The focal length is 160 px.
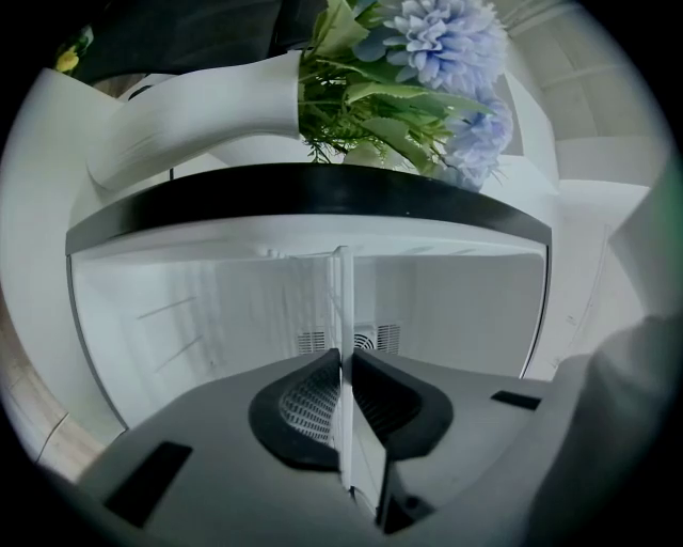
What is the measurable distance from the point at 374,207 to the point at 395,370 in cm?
7.8

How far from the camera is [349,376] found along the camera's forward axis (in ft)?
0.321

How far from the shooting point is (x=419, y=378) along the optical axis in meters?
0.063

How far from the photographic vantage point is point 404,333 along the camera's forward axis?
0.965 ft

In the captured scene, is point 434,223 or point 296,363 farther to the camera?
point 296,363

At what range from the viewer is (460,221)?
0.062m

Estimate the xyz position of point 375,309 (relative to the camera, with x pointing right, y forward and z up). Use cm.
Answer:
(5.8, 28.0, -6.9)

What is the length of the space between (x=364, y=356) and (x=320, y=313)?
0.182m

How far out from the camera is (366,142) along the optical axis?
0.113 meters

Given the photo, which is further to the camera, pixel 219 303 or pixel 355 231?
pixel 219 303

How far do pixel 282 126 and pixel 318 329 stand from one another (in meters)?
0.272

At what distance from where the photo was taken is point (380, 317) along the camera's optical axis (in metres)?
0.283

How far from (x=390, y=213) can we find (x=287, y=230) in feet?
0.127

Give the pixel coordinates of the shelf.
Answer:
(342, 311)

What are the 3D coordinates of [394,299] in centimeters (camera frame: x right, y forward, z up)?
(9.5, 28.5, -5.3)

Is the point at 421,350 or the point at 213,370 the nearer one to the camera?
the point at 213,370

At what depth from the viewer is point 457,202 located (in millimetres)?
61

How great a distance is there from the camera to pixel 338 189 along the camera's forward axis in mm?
52
